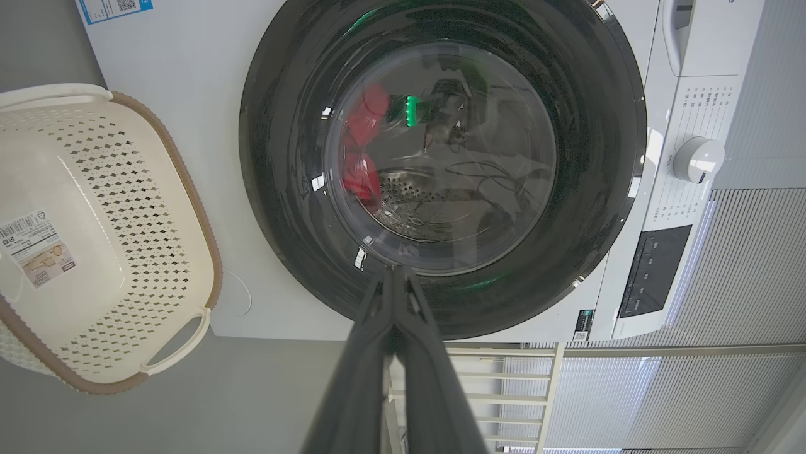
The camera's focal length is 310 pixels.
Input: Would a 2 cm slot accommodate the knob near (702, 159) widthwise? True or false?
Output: false
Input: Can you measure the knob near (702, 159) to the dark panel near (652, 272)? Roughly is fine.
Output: 16 cm
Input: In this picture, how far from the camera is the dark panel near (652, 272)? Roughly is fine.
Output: 41 cm
